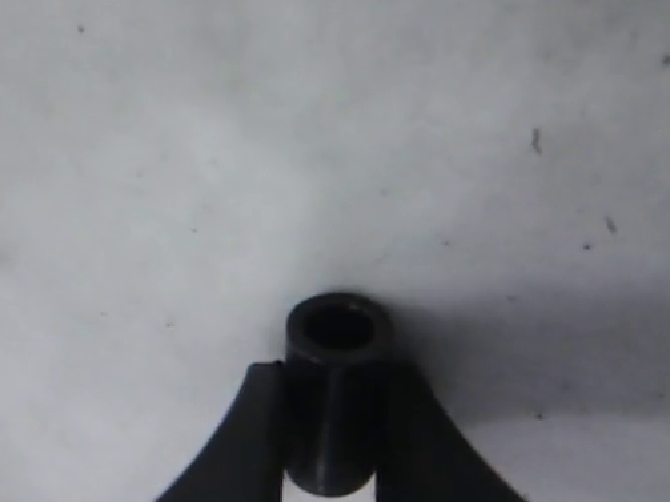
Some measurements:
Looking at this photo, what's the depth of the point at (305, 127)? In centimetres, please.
10

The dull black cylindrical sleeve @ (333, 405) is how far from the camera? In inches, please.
4

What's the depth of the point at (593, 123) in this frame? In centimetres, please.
8

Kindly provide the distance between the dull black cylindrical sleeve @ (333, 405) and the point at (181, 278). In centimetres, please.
4

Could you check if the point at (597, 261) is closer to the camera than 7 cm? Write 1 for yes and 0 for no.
0

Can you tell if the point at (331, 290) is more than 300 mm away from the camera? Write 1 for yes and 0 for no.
0

